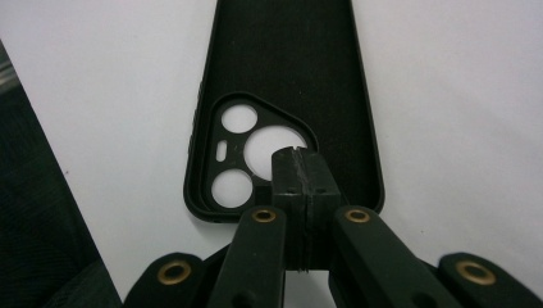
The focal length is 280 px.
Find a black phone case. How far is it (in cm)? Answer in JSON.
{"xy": [283, 66], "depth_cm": 14.8}
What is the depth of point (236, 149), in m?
0.126
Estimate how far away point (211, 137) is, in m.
0.129
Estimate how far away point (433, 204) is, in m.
0.115
